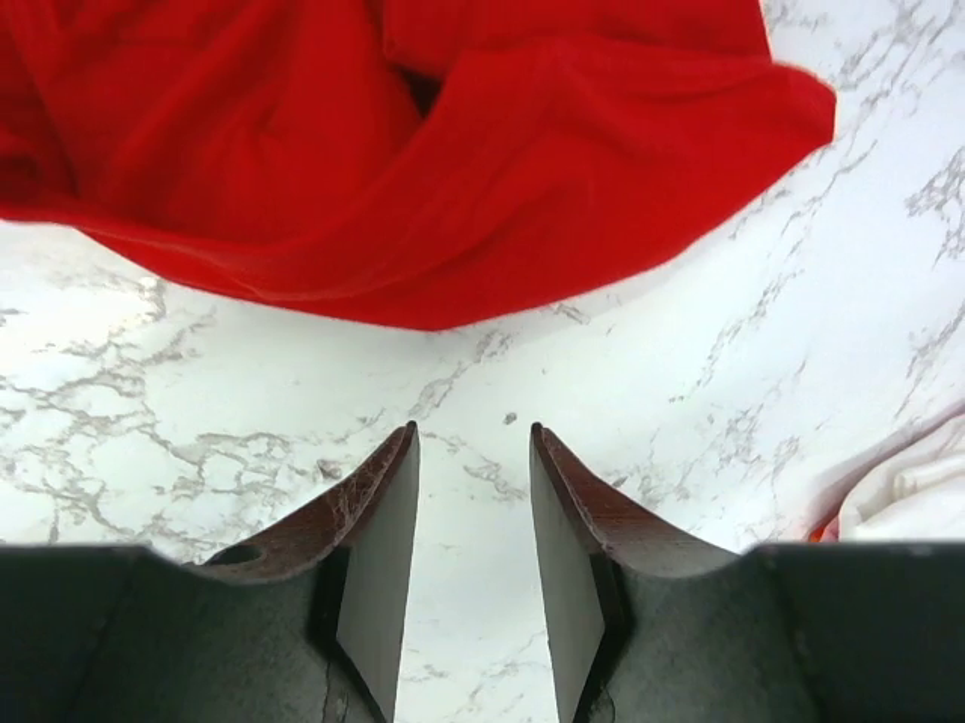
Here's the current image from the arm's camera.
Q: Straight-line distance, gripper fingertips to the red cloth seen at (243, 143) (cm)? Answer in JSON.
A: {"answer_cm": 11.1}
